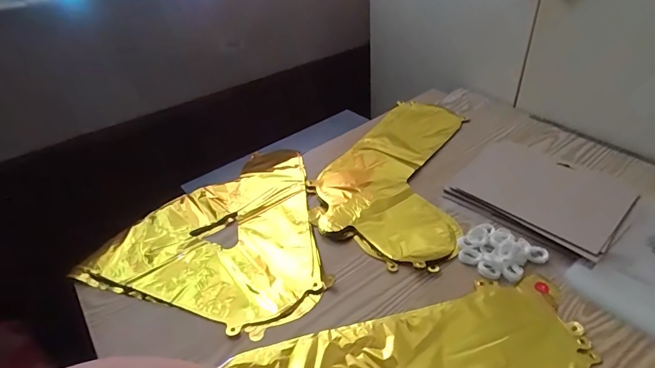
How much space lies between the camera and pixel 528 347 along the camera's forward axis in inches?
15.66

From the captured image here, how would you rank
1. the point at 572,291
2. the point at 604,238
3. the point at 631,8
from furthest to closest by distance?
the point at 631,8 → the point at 604,238 → the point at 572,291

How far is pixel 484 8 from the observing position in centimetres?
106.9

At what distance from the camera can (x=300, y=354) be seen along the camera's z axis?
408mm

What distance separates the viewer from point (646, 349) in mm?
392

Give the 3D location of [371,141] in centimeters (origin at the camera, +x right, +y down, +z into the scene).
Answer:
(8.2, -8.0, 72.3)

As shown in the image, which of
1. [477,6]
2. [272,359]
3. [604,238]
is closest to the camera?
[272,359]

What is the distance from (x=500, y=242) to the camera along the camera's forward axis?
494 mm

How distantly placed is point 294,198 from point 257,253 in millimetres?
120

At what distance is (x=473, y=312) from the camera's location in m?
0.434

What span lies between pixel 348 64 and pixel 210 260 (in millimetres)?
692

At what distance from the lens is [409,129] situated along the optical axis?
0.747m

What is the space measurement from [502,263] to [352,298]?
189mm

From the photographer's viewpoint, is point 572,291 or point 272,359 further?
point 572,291

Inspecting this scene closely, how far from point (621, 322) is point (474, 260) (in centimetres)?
15.8

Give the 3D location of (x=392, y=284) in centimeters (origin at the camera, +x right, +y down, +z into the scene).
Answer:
(8.0, 12.3, 47.4)

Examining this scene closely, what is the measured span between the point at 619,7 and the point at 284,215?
26.72 inches

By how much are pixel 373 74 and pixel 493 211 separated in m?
0.749

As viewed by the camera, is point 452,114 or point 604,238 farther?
point 452,114

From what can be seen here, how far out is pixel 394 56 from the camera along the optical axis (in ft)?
3.816

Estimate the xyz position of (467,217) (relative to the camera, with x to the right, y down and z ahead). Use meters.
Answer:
(0.201, 0.049, 0.559)

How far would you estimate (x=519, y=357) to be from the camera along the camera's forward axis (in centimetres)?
39.0

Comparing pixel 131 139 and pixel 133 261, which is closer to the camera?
pixel 133 261
